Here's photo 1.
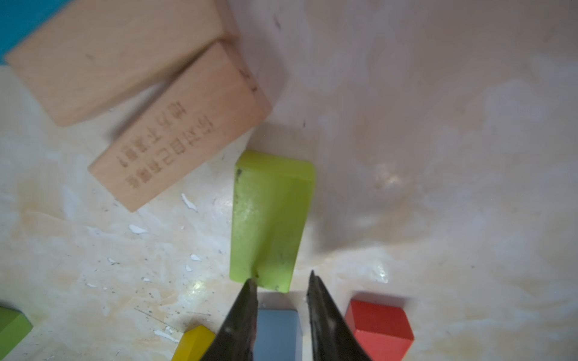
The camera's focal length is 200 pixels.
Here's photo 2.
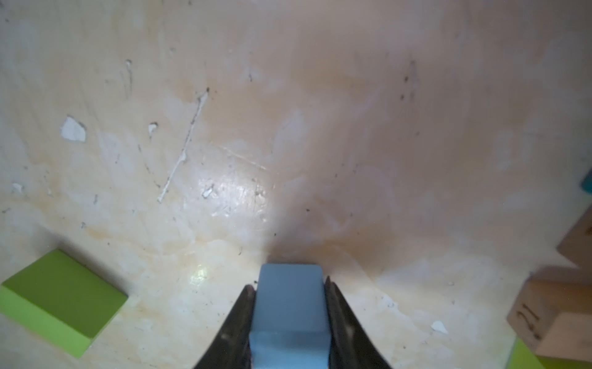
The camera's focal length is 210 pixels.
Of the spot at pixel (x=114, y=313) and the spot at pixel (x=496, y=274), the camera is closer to the spot at pixel (x=496, y=274).
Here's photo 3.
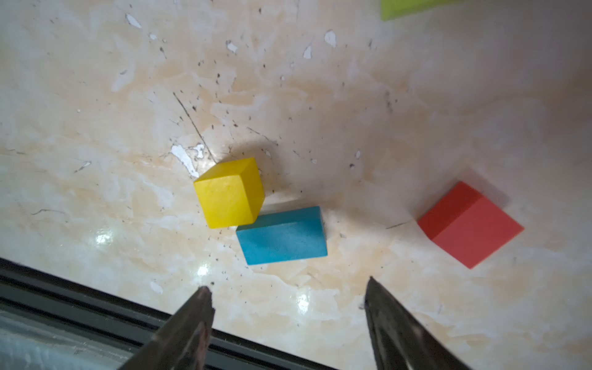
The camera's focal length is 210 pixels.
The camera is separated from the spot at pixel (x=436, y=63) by 4 inches.
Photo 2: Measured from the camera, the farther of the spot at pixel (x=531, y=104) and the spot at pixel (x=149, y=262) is the spot at pixel (x=149, y=262).
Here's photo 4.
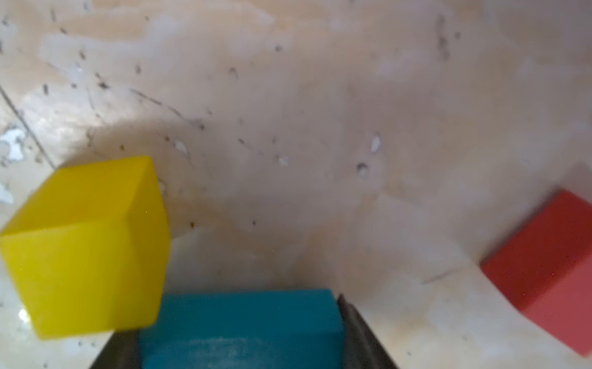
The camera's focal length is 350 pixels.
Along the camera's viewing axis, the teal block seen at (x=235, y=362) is 3 inches out.
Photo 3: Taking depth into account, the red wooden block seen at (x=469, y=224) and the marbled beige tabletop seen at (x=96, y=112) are 8 inches apart.
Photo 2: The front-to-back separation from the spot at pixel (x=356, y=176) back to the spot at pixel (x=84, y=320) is 1 inch.
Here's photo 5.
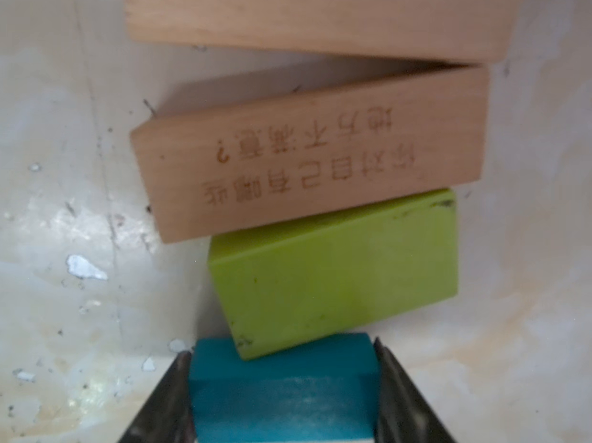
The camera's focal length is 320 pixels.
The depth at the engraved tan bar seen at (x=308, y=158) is 3 inches.
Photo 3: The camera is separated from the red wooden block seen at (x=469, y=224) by 4 inches.
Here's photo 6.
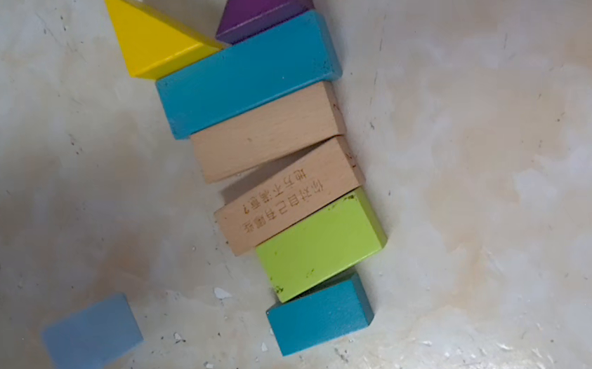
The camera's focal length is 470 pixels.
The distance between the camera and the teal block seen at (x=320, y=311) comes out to 9 inches.
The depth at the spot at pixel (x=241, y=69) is 10 inches.
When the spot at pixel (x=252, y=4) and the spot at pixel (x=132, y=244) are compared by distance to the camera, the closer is the spot at pixel (x=252, y=4).
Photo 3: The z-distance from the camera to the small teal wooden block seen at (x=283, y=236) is 5 inches.
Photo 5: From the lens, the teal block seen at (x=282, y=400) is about 3 inches away.
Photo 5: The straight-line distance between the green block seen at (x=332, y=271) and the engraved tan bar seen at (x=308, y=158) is 1 inch.
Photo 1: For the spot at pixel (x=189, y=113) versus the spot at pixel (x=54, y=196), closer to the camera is the spot at pixel (x=189, y=113).
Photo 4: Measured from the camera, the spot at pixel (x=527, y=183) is 4 inches away.
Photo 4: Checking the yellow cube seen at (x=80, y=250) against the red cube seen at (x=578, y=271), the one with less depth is the yellow cube.
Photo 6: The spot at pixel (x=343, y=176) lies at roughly 9 inches from the camera.
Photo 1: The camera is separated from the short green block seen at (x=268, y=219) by 3 inches.
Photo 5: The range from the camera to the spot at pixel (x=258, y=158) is 3 inches.
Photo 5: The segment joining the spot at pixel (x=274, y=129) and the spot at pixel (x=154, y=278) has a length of 2 inches.
